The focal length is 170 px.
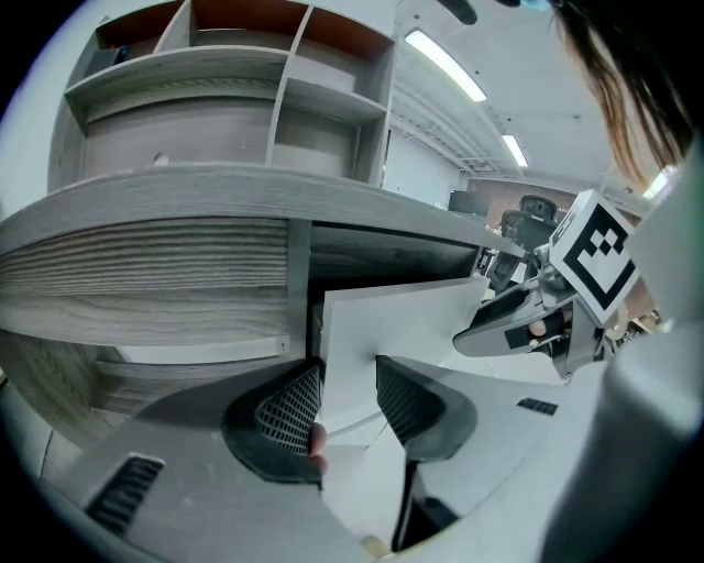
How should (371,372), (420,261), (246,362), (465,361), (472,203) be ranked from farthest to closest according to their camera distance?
(472,203), (465,361), (420,261), (371,372), (246,362)

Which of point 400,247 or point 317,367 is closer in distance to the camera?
point 317,367

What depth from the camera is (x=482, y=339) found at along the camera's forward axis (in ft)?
0.41

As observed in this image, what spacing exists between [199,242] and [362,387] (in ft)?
0.48

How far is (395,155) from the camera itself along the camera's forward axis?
9.942 ft

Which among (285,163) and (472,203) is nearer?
(285,163)

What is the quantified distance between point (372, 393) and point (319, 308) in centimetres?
9.5

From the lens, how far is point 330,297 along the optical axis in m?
0.09

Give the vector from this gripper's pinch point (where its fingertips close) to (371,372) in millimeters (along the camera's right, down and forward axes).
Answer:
(8, 20, 9)

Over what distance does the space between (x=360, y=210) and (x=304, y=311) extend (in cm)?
7.2

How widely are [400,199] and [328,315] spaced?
0.07m

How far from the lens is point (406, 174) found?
10.843ft

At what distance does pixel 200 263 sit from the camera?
0.196 feet

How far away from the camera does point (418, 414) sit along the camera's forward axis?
0.06 m

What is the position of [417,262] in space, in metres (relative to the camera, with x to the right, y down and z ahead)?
(0.062, -0.016, 0.148)

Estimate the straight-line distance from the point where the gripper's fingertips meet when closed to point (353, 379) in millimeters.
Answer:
25

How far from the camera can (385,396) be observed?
94 millimetres

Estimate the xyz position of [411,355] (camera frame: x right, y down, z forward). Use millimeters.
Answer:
(54, 68, 135)

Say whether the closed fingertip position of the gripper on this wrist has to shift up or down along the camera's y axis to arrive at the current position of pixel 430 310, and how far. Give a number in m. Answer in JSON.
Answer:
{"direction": "up", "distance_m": 0.028}

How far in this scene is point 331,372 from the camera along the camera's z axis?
105 mm

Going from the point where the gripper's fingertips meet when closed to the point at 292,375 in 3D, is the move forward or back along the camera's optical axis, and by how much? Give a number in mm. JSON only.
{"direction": "back", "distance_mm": 27}

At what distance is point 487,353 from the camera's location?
12.1cm

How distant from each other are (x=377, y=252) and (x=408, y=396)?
0.09 meters

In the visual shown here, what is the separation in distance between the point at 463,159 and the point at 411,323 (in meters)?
5.42

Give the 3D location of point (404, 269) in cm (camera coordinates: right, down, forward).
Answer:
(4.9, -0.8, 14.9)

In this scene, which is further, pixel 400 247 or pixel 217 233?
pixel 400 247

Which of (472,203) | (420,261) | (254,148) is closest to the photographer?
(420,261)
